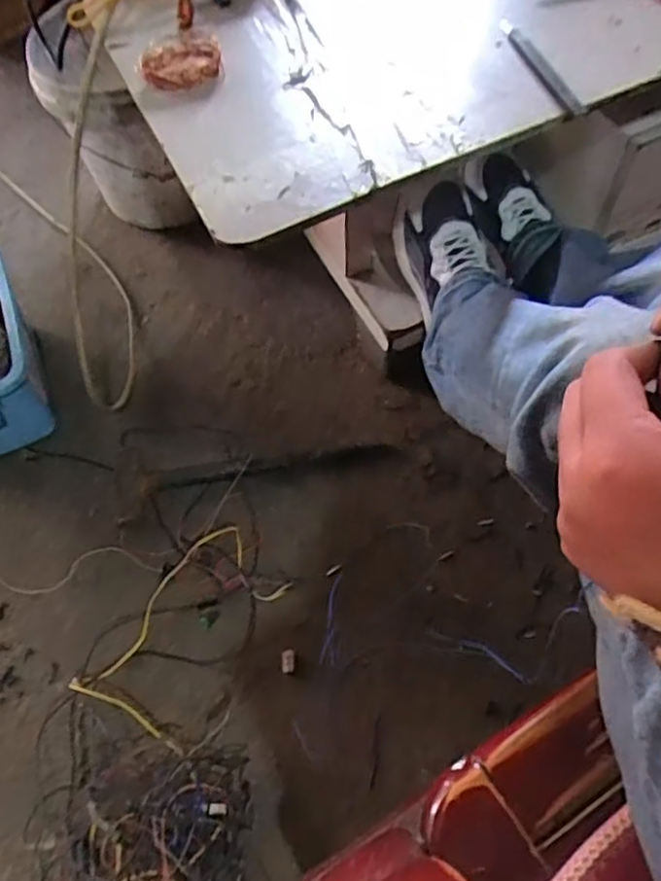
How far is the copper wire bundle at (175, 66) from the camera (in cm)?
55.8
